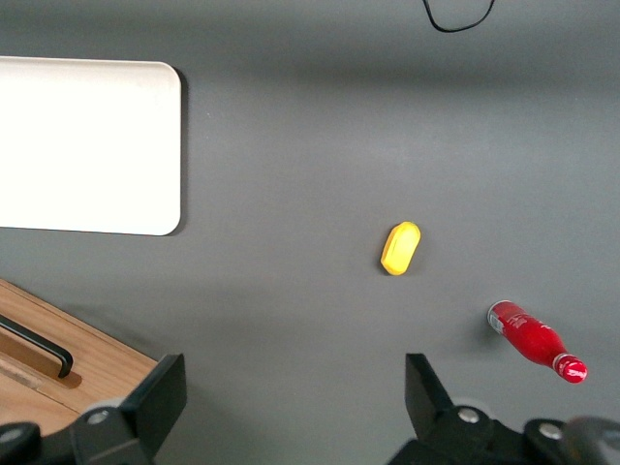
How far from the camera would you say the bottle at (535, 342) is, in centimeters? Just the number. 47.1
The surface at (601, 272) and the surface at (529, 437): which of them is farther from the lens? surface at (601, 272)
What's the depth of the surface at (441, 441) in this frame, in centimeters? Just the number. 8.5
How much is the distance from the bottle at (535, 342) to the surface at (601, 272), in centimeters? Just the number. 21.8
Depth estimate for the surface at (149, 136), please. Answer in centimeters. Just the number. 57.4
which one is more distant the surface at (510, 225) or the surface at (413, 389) surface at (510, 225)
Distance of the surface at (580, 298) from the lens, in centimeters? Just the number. 58.9
